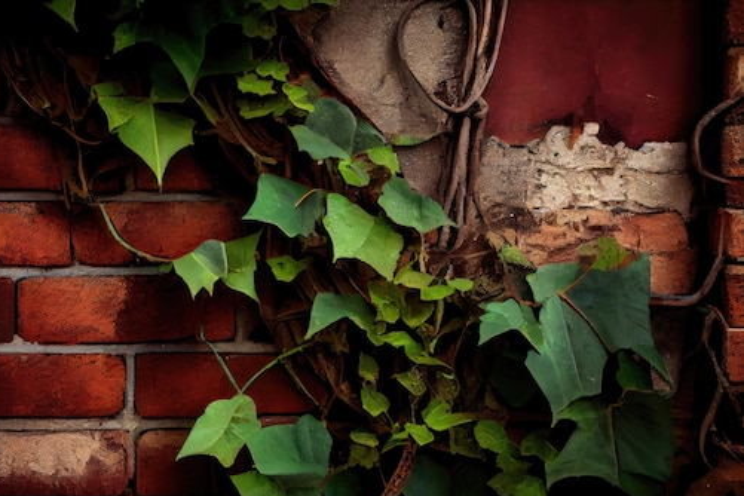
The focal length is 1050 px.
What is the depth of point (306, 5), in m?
0.939
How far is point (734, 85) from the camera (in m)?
0.961
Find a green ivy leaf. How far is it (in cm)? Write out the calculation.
Pixel: (223, 429)
Opposite edges: (177, 459), (254, 404)
Span in pixels = √((254 − 177)² + (459 − 404)²) = 95 px
Physical span ≈ 8.4 cm
Depth = focal length × physical span / span in pixels = 1050 × 8.4 / 95 = 92.8 cm
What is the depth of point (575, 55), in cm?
98.8
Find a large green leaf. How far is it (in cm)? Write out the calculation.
Pixel: (566, 357)
Opposite edges: (559, 297), (572, 401)
Span in pixels = √((572 − 559)² + (401 − 297)²) = 105 px
Physical span ≈ 9.4 cm
Depth = focal length × physical span / span in pixels = 1050 × 9.4 / 105 = 94.0 cm
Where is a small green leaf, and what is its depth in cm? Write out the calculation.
Pixel: (361, 235)
Opposite edges: (327, 205), (395, 265)
Span in pixels = √((395 − 327)² + (265 − 205)²) = 91 px
Physical span ≈ 8.1 cm
Depth = focal length × physical span / span in pixels = 1050 × 8.1 / 91 = 93.5 cm
